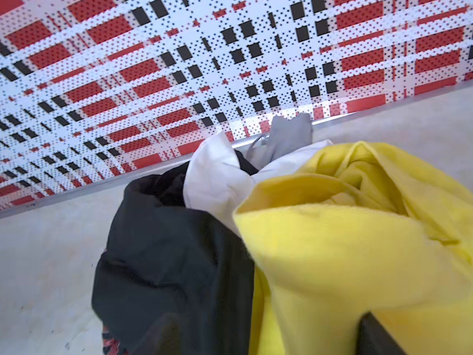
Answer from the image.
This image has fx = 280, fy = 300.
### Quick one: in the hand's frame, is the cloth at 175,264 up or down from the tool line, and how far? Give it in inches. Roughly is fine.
Go 3 inches down.

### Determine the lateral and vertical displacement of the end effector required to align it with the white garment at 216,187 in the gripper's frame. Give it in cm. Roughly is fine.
Move 5 centimeters left and 6 centimeters down.

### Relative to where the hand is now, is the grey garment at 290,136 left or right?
I'm going with right.

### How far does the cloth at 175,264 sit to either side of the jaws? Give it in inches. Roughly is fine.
For the cloth at 175,264: 3 inches left.

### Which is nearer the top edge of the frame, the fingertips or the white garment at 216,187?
The white garment at 216,187 is nearer the top of the frame than the fingertips.

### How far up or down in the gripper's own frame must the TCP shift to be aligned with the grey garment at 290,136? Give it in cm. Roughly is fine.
It's 7 centimeters down.

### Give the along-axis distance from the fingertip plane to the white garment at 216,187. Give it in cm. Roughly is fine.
20 centimeters.

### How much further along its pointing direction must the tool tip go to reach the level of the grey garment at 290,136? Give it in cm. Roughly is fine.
Estimated 38 centimeters.

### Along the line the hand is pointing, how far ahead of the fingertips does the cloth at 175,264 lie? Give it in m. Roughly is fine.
I'd say 0.10 meters.

